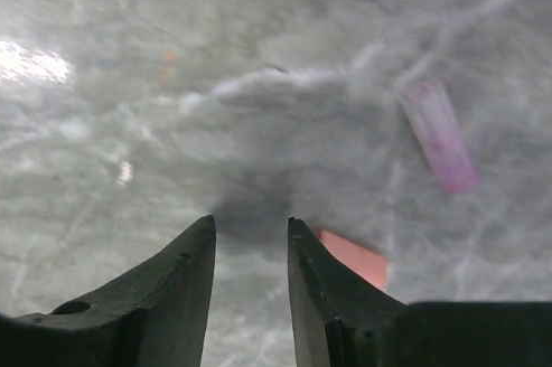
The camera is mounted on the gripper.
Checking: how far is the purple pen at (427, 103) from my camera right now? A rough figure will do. 13 cm
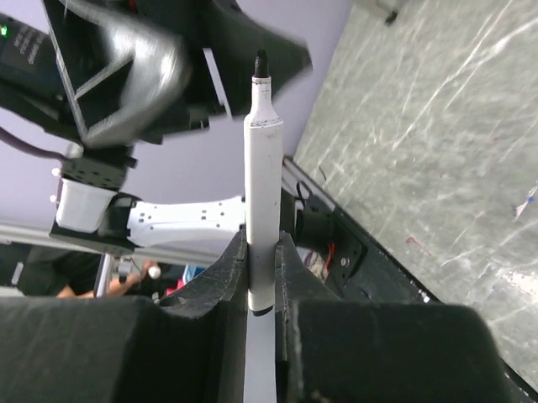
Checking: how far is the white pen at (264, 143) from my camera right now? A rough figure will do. 11 cm
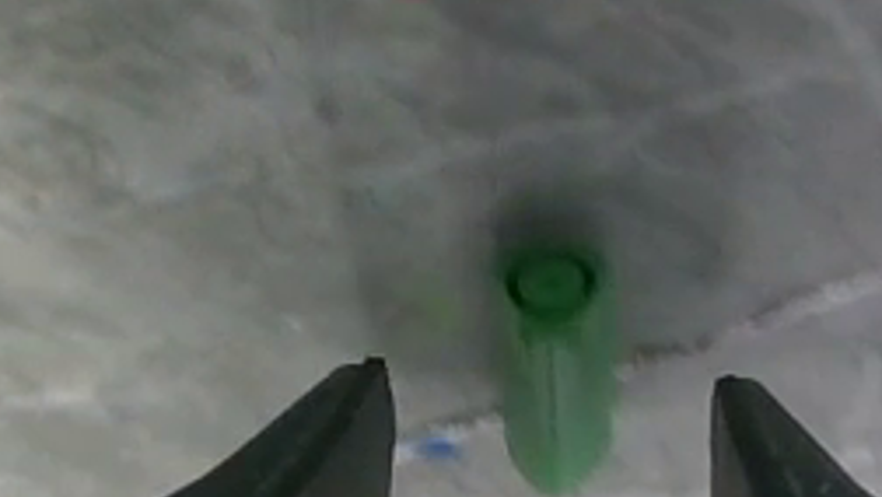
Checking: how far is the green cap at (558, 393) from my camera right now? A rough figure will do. 15 cm
